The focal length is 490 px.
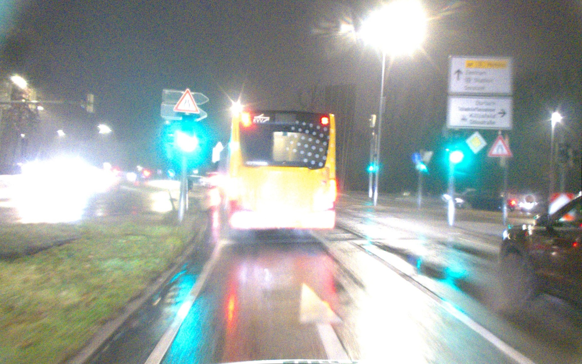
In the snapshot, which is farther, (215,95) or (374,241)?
(215,95)

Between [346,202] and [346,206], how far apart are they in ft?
0.26

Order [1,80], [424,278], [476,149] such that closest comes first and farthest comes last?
[424,278] → [476,149] → [1,80]

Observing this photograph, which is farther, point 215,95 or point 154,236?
point 215,95

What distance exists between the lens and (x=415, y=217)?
20308 mm

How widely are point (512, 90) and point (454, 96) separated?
2011 millimetres

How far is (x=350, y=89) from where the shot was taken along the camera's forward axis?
191 ft

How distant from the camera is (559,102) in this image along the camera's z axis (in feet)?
55.1

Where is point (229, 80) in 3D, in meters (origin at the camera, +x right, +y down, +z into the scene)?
(-2.24, -3.15, 16.41)

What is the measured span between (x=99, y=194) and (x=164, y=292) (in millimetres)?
1557

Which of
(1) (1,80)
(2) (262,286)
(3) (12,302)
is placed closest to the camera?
(3) (12,302)

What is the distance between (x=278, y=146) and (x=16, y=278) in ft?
20.7

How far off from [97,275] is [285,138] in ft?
17.7

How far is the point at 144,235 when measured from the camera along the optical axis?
11249mm

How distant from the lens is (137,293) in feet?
20.1

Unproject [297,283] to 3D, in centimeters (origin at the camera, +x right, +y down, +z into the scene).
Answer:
(4, 222, 1097)

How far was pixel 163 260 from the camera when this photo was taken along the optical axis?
8532mm

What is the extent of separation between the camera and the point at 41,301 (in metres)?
5.23

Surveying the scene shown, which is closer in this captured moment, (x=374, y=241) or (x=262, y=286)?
(x=262, y=286)

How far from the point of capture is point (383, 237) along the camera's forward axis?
12794 millimetres

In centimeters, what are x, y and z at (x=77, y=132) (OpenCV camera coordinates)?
(-262, -53, 587)

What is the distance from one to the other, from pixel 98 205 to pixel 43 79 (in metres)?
38.7

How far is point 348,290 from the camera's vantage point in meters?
6.76
